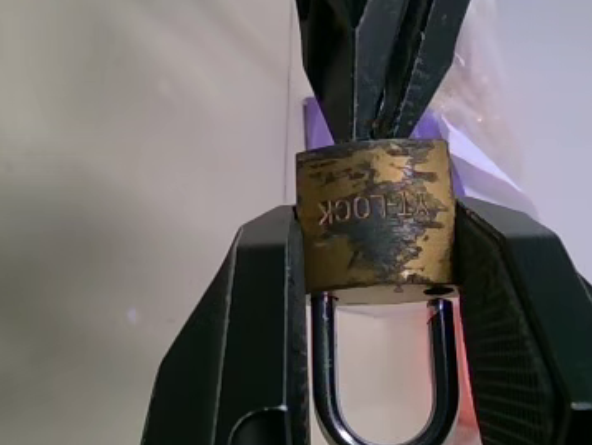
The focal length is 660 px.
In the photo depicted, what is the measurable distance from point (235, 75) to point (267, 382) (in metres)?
0.272

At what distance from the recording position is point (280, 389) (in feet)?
0.208

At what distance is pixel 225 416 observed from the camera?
0.203 ft

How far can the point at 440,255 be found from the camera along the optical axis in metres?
0.092

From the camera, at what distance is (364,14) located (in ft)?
0.334

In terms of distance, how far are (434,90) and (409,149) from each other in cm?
2.1

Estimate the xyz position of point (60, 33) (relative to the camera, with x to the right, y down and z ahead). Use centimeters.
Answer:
(-7.9, -6.3, 21.5)

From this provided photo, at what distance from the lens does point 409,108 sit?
110 mm

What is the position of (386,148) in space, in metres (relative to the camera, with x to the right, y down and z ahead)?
(0.013, -0.011, 0.094)

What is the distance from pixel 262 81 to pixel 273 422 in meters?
0.295

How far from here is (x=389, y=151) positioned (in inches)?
3.70

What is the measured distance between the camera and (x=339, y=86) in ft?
0.359

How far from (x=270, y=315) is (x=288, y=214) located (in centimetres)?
2.9

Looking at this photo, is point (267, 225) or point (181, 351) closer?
point (181, 351)

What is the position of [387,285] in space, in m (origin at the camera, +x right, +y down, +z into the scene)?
(0.013, 0.009, 0.091)

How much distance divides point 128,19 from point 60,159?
0.077 metres

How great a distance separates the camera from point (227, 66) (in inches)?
12.39

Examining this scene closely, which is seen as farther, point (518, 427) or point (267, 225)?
point (267, 225)

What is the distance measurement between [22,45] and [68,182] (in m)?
0.045

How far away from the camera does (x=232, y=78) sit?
316 mm
